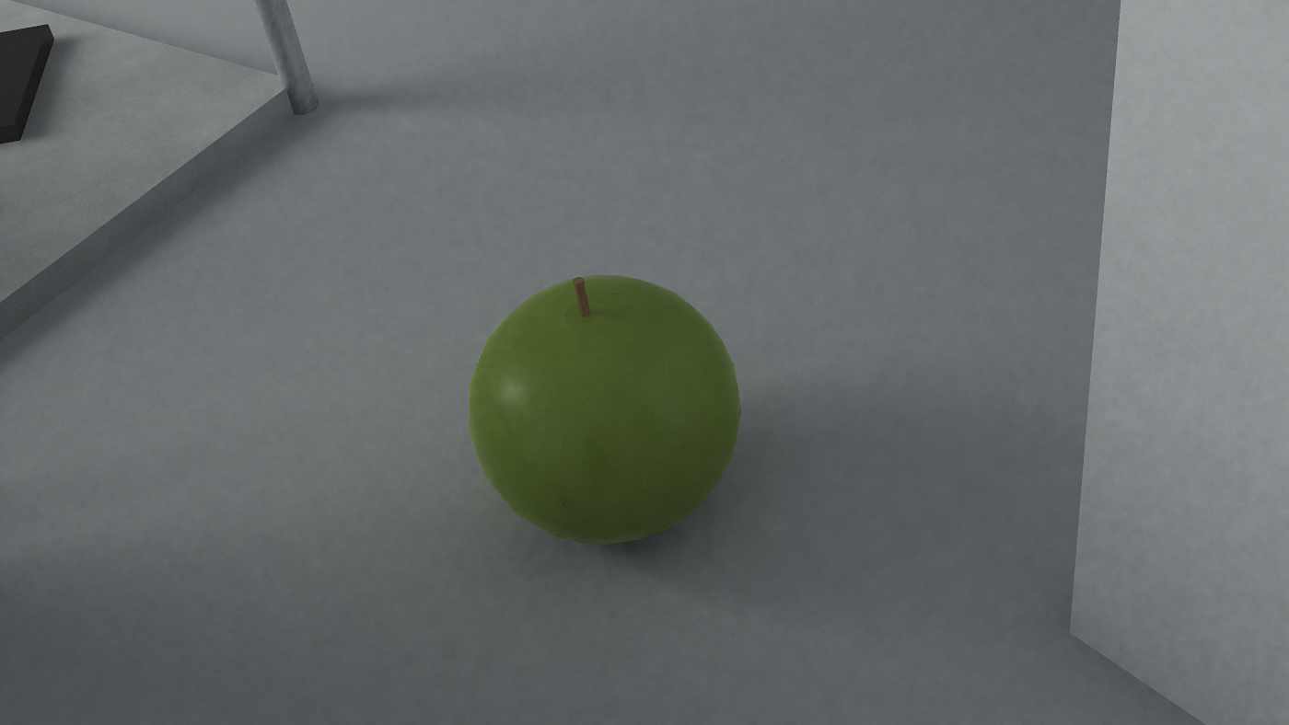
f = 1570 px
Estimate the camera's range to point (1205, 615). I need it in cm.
31.7 centimetres.
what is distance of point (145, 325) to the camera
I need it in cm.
49.0 centimetres.
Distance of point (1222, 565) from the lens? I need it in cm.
30.4 centimetres.
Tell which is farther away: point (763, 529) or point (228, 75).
Point (228, 75).
